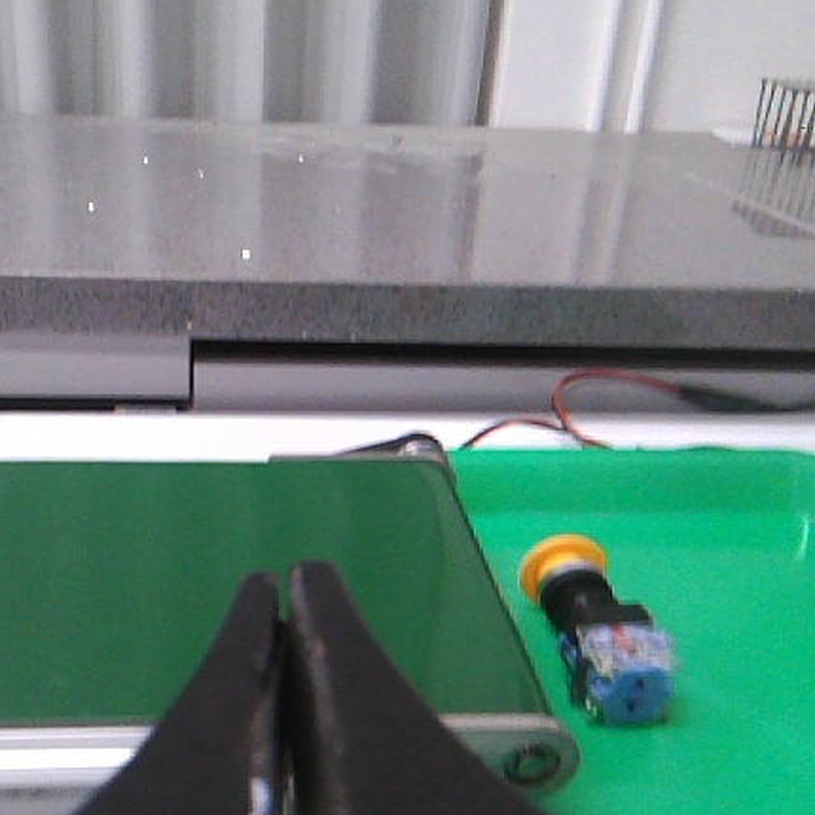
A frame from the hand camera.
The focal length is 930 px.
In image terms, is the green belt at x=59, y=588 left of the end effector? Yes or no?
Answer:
yes
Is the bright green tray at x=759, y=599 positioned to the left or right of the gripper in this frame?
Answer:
It's right for the bright green tray at x=759, y=599.
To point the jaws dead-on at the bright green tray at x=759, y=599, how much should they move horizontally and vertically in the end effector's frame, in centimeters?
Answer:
The gripper should go 20.9 centimeters right and 16.6 centimeters down.
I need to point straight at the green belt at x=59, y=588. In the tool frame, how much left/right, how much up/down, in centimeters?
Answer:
The in-plane displacement from the gripper axis to the green belt at x=59, y=588 amounts to 7.7 centimeters left and 10.2 centimeters down.
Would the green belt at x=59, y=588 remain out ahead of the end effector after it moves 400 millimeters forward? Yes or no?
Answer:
no
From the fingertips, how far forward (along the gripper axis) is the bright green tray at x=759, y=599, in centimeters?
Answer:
Close to 26.4 centimeters.
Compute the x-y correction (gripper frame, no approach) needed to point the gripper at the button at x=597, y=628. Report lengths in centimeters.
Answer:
The alignment correction needed for the button at x=597, y=628 in the tool frame is 11.6 centimeters right and 13.9 centimeters down.
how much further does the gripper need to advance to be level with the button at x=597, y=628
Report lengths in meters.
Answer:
I'd say 0.202 meters.
